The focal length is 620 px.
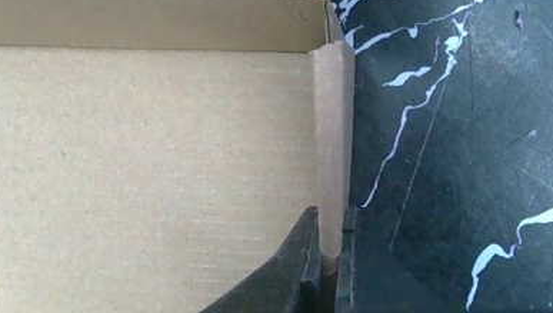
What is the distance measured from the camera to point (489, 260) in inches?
5.99

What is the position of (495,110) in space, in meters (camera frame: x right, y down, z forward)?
(0.055, -0.011, 0.149)

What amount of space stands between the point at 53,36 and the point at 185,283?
70 millimetres

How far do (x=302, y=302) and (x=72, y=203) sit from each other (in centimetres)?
10.3

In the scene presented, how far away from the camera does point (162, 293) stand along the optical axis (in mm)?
172

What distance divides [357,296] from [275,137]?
80 millimetres

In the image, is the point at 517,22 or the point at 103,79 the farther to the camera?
the point at 103,79

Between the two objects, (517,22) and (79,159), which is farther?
(79,159)

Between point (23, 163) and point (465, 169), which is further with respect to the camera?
point (23, 163)

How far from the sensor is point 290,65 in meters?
0.16

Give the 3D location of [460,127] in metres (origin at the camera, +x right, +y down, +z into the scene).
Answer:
(0.047, -0.007, 0.152)

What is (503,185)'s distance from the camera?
0.15 m

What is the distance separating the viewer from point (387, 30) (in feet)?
0.51

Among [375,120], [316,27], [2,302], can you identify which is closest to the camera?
[316,27]

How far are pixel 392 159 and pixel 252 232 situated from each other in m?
0.04

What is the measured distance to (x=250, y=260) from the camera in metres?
0.17

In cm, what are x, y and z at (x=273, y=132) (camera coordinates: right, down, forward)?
(0.0, -0.6, 16.2)

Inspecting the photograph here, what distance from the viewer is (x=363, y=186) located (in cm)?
16.0

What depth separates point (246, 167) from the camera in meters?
0.16

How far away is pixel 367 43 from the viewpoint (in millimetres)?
157

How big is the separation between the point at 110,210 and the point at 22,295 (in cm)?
3.4

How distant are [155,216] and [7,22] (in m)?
0.06

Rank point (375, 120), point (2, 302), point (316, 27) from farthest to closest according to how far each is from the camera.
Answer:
point (2, 302) > point (375, 120) > point (316, 27)
